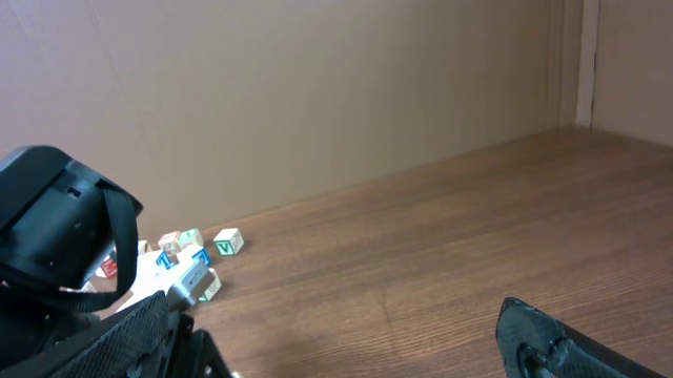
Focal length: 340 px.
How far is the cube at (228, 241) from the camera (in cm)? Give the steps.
Actual size ≈ 3.9 cm
Edge pixels: (217, 247), (240, 235)
Apparent size = √((240 − 217)² + (247 − 235)²) = 26 px
Distance = focal length × actual size / apparent size = 340 × 3.9 / 26 = 51.0 cm
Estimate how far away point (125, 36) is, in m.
0.510
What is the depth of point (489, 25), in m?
0.572
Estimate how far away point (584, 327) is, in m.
0.278
